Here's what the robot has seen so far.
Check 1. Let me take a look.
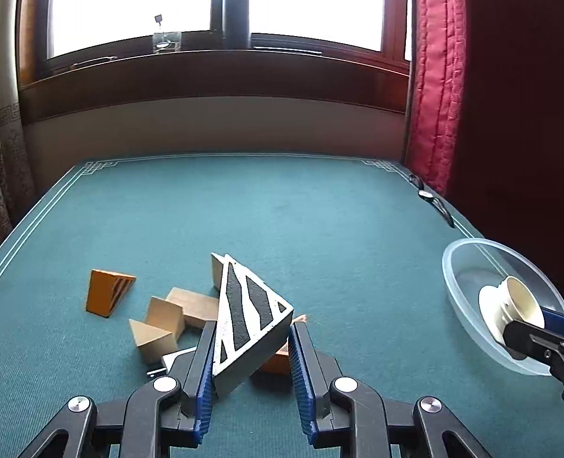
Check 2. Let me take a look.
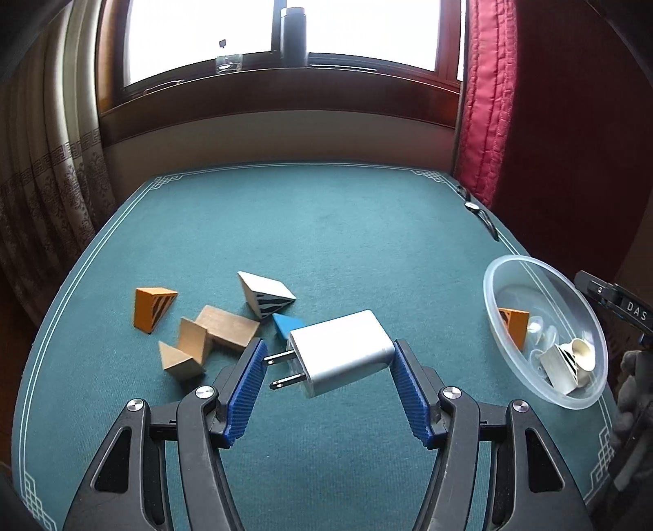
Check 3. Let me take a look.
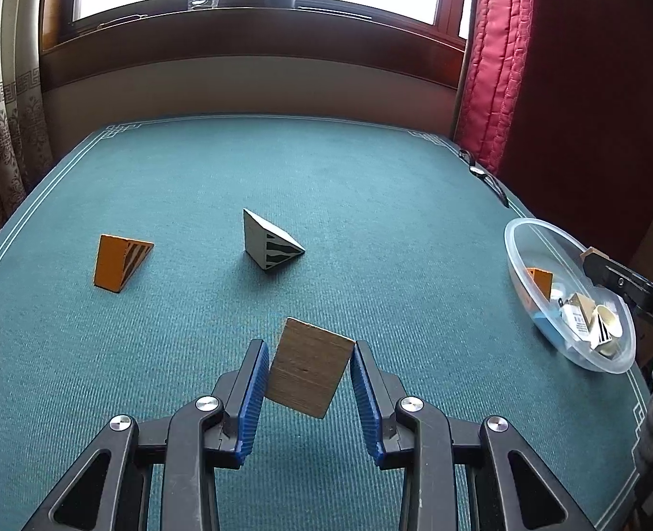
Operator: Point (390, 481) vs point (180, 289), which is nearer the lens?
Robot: point (390, 481)
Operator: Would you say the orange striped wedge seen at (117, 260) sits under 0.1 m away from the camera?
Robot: no
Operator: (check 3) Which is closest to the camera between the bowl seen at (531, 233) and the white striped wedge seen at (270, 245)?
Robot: the white striped wedge
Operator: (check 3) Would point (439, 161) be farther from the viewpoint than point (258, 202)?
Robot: yes
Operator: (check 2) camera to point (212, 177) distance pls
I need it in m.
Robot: approx. 0.475 m
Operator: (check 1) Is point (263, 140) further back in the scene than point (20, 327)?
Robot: yes
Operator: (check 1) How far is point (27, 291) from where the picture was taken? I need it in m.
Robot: approx. 0.223 m
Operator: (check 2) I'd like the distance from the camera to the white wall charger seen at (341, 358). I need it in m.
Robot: approx. 0.104 m
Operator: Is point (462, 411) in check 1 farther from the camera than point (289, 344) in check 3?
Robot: yes
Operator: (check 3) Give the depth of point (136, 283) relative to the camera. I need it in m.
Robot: approx. 0.190 m
